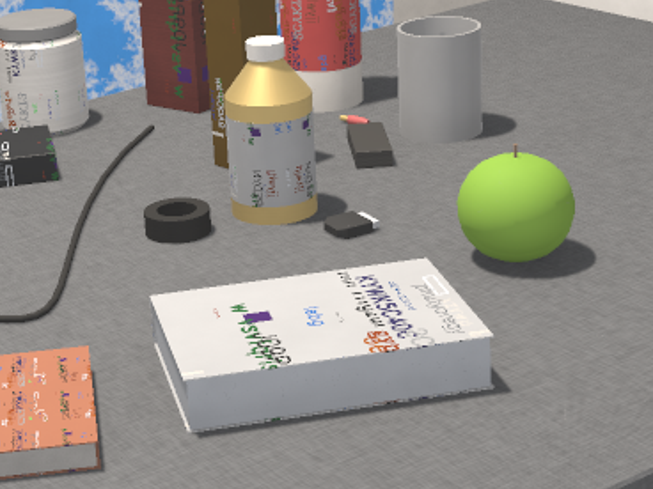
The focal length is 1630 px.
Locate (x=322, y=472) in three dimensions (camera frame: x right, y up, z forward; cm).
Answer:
(-0.3, -12.9, 93.1)

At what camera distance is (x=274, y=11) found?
1373mm

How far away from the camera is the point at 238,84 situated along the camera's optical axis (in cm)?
127.0

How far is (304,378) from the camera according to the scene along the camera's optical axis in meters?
0.99

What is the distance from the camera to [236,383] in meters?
0.98

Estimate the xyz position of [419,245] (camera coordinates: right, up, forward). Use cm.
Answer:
(7.0, -0.1, 123.9)

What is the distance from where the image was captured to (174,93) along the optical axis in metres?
1.58

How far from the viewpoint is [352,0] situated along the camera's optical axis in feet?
5.04

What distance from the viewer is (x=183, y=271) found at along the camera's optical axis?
120.9 cm

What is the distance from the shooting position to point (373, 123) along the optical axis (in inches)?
57.87

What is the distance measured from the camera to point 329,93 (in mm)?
1553
